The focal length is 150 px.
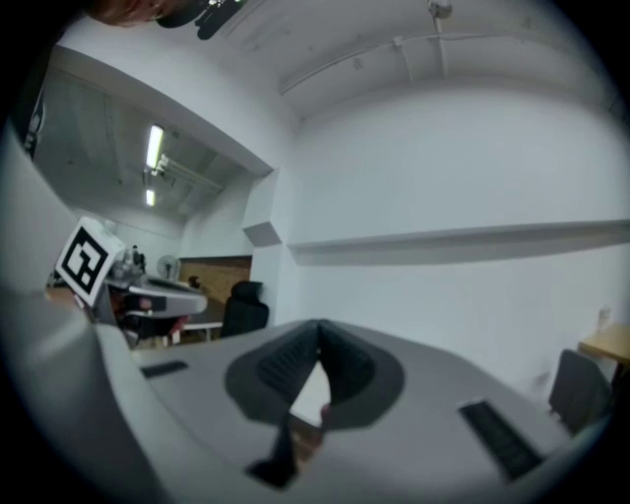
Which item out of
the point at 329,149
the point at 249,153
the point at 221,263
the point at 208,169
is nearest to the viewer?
the point at 249,153

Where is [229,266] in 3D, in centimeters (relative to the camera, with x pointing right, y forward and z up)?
(-127.6, 198.4, -25.1)

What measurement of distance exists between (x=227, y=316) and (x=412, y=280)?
1345 mm

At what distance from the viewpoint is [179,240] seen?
4460 mm

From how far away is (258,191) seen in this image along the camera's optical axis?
124.2 centimetres

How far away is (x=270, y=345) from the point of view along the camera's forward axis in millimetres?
69

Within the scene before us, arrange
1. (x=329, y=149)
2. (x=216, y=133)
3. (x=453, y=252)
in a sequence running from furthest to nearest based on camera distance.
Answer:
1. (x=329, y=149)
2. (x=216, y=133)
3. (x=453, y=252)

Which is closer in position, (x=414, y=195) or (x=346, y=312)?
(x=414, y=195)

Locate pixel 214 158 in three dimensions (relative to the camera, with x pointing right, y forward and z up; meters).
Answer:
(-2.084, 2.378, 1.826)

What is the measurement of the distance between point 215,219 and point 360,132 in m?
2.715

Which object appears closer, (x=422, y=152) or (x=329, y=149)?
(x=422, y=152)

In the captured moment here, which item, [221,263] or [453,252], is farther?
[221,263]

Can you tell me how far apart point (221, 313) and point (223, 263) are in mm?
975

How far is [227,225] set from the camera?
6.474ft

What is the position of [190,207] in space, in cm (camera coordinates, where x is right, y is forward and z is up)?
(-424.7, 400.0, 140.7)

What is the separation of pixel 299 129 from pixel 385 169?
134.6 cm

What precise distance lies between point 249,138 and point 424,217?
1346mm

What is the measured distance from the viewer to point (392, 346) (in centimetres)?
6.4

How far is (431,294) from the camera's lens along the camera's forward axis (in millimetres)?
673

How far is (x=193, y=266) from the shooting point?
3.232 meters

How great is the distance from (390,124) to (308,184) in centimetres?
79.2

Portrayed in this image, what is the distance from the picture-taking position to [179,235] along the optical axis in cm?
443.3

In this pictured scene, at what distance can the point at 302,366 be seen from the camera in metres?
0.086
